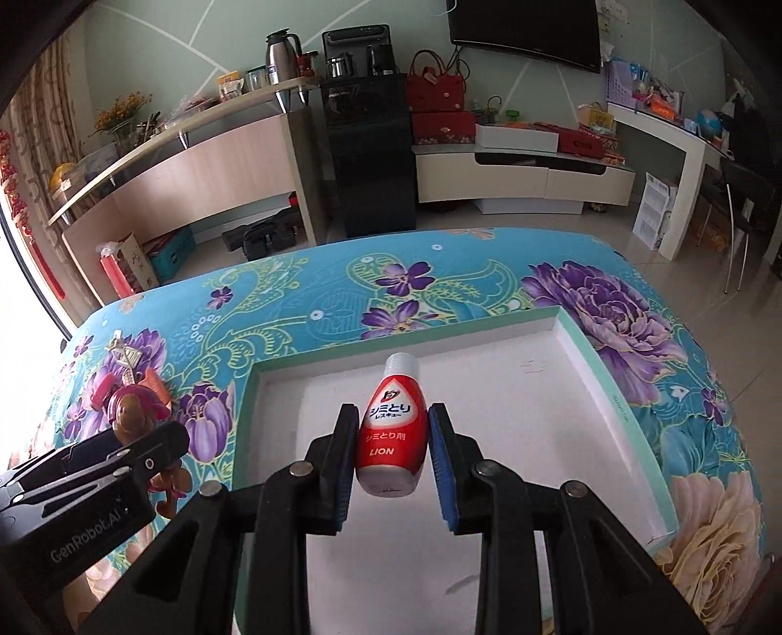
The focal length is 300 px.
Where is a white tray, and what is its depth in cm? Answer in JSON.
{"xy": [519, 382], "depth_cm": 23.7}
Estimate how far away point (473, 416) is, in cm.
22.2
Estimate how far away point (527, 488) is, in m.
0.070
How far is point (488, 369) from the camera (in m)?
0.251
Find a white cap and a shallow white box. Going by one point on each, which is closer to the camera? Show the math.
White cap: pixel (400, 362), depth ~ 13.6 cm
Shallow white box: pixel (501, 137), depth ~ 108.1 cm
Comparison: 13.6 < 108.1
Answer: white cap
